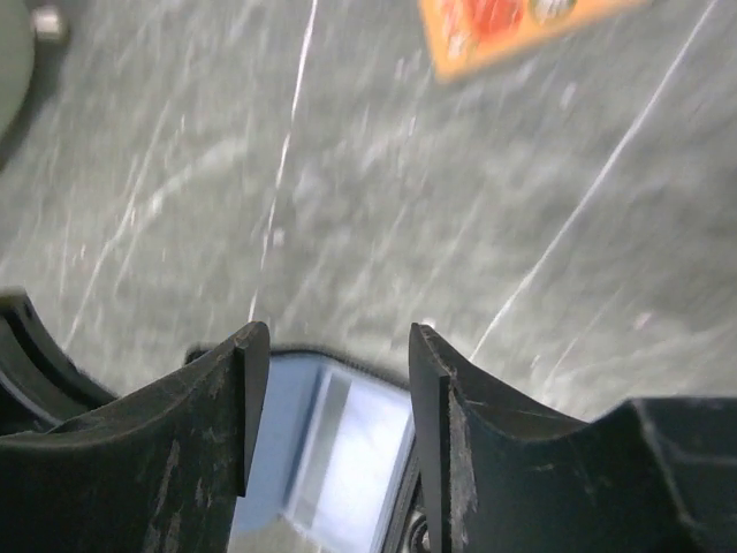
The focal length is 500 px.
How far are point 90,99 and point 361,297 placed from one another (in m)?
0.318

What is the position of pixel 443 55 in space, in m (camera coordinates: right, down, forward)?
(0.039, -0.115, 0.260)

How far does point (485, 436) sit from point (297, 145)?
272 millimetres

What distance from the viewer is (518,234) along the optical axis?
0.242 m

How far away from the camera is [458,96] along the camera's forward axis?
0.857 ft

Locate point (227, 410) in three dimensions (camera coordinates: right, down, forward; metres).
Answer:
(-0.029, 0.028, 0.102)

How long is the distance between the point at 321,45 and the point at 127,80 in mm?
190

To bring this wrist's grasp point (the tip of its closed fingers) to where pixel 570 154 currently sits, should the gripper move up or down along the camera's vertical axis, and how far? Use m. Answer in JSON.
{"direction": "up", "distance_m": 0.074}

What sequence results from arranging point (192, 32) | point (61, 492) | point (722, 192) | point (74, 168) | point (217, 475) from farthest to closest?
point (74, 168) → point (192, 32) → point (722, 192) → point (217, 475) → point (61, 492)

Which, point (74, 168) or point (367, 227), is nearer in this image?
point (367, 227)

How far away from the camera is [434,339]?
12.6cm

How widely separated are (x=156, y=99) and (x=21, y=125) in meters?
0.197

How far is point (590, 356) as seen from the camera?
22.3 centimetres

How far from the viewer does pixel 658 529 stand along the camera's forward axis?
33 millimetres

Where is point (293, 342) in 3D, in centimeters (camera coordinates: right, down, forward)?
(-4.5, 4.0, 30.0)

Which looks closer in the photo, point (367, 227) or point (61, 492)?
point (61, 492)

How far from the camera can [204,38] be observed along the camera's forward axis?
0.358 m

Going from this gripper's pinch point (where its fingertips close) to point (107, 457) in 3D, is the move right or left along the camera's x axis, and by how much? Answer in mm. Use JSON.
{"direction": "left", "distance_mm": 20}

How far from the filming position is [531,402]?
0.286 ft

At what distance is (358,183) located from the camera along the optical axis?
0.286m

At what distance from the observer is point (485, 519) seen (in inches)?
2.45

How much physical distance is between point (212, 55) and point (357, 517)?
1.041 ft

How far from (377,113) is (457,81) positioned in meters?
0.048

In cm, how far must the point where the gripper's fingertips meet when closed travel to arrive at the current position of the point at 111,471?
9.6

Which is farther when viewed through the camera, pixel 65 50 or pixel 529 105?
pixel 65 50

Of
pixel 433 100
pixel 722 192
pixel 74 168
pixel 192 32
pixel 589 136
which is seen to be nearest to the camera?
pixel 722 192

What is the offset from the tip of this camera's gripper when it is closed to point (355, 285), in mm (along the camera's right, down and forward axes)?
(2, -13, 133)
